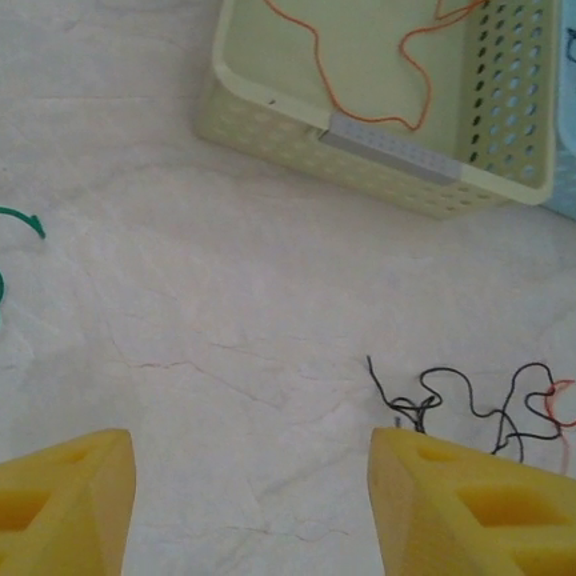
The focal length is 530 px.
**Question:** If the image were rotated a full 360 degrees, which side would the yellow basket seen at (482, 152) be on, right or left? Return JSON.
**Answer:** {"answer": "right"}

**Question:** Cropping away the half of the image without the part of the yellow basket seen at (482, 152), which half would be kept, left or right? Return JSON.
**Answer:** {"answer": "right"}

